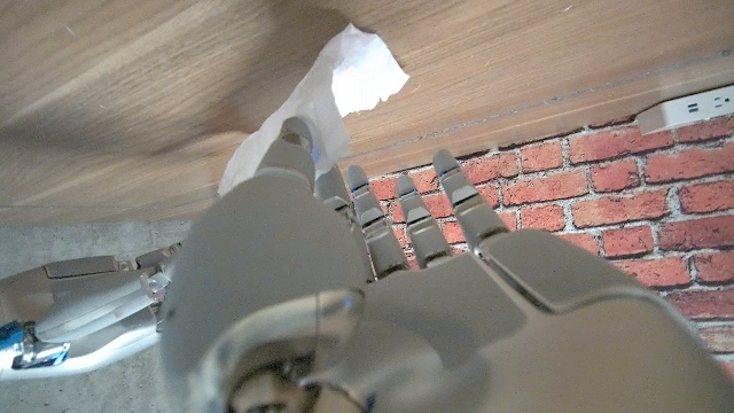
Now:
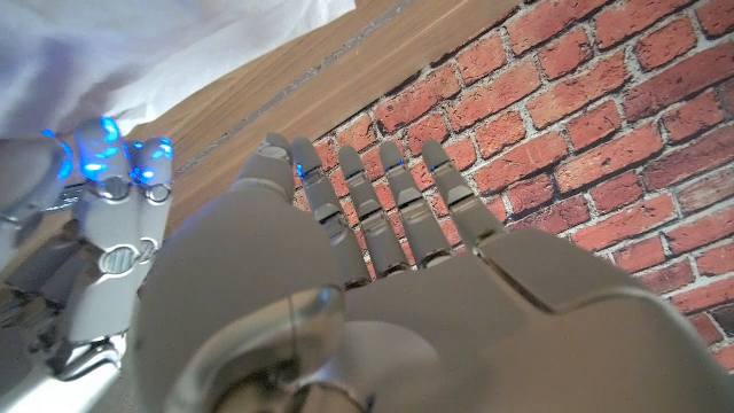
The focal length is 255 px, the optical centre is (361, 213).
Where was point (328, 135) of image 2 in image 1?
[401, 173]
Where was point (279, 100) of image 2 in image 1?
[388, 147]
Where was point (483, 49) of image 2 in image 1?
[545, 150]
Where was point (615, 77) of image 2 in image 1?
[655, 208]
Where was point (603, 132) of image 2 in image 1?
[635, 250]
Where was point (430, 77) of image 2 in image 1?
[495, 157]
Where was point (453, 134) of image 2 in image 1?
[502, 206]
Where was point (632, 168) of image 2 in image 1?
[657, 290]
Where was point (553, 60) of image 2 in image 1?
[603, 177]
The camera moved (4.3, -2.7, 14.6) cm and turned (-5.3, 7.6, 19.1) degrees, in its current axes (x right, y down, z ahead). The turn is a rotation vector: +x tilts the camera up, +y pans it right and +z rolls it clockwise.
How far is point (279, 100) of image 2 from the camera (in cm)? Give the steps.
In image 1: (388, 147)
Lens distortion: small, but non-square pixels can throw off triangulation
Estimated depth ≈ 31.3 cm
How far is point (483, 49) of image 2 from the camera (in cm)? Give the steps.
In image 1: (545, 150)
Lens distortion: small, but non-square pixels can throw off triangulation
Estimated depth ≈ 50.2 cm
